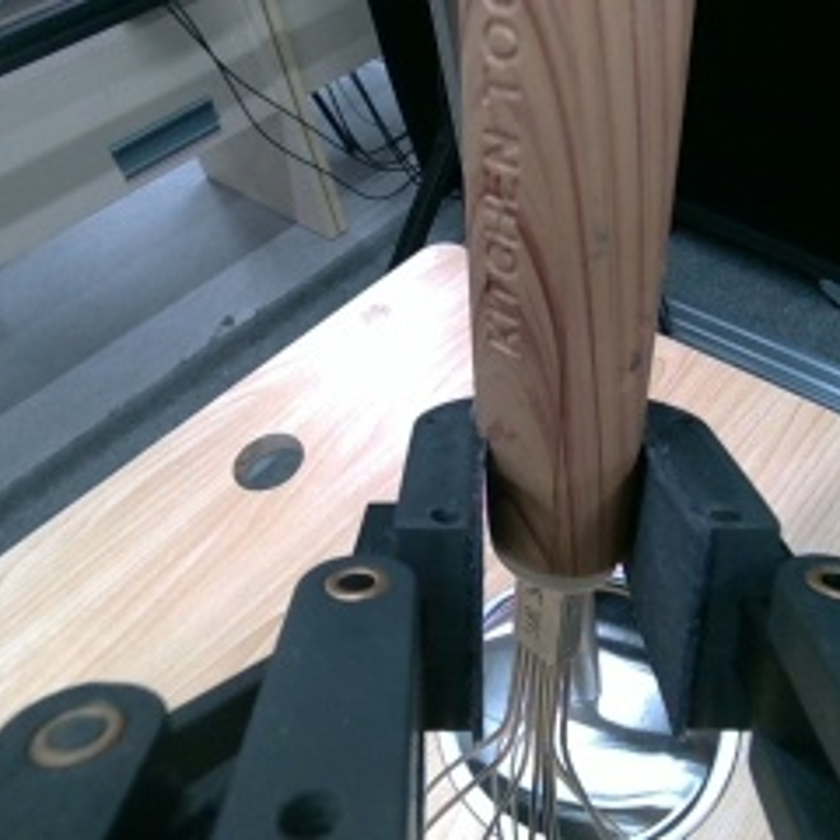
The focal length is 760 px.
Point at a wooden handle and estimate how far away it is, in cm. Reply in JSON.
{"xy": [572, 61], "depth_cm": 6.8}
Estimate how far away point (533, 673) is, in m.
0.12
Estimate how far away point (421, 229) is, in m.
1.45
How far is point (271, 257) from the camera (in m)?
1.70
